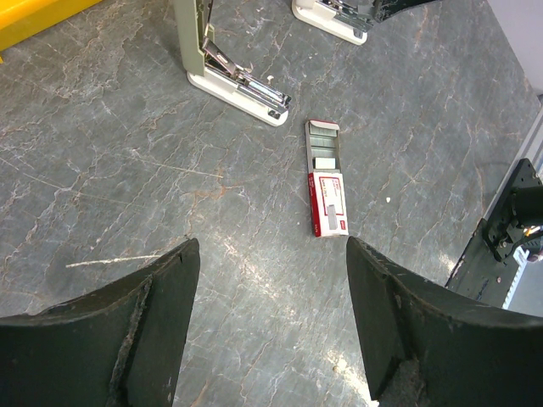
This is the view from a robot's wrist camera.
Q: What side-to-side motion aligns the claw with the stapler at (212, 71)?
(1) 52 mm to the right (2) 52 mm to the left
A: (2)
Q: Measure the gap from the fingertips to the yellow tray at (23, 17).
(1) 149 mm (2) 101 mm (3) 219 mm
A: (3)
Q: What is the depth gap between the gripper fingertips and the stapler at (212, 71), along the approach direction only?
(1) 118 mm (2) 194 mm
A: (2)
